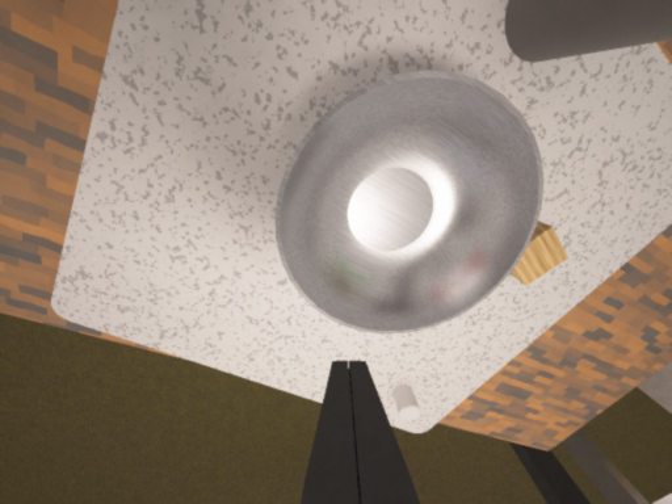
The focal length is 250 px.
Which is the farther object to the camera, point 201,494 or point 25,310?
point 201,494

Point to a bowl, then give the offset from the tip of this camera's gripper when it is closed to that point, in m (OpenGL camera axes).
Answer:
[408, 202], offset (0.054, 0.101, -0.079)

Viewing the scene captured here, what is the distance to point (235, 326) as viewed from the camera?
0.252 metres

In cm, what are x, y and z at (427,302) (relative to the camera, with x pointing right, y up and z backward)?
(7.9, -4.4, -21.7)

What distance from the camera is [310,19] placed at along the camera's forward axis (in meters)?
0.156

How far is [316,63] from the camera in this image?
0.166 m

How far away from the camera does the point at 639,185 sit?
222mm

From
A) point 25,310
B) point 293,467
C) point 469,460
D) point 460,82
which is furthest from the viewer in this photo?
point 469,460

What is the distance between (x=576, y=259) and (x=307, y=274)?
0.887ft

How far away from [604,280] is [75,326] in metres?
0.538

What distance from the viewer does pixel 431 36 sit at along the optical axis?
164 millimetres

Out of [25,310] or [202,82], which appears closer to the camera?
[202,82]

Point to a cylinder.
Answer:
(406,402)

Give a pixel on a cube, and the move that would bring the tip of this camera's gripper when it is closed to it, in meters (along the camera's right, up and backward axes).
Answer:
(540,255), offset (0.157, 0.057, -0.071)

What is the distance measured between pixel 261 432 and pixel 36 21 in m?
1.930

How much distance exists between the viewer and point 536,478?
0.985m

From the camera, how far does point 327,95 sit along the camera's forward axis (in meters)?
0.174

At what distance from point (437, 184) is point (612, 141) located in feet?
0.482

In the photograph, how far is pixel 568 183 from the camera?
0.216 meters

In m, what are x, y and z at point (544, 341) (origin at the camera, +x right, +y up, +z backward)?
(0.251, -0.109, -0.301)
